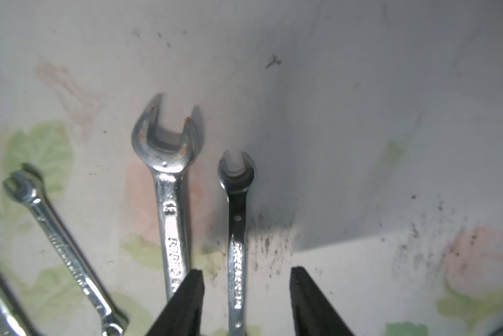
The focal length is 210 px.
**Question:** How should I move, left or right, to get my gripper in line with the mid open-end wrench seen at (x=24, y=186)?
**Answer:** My answer: left.

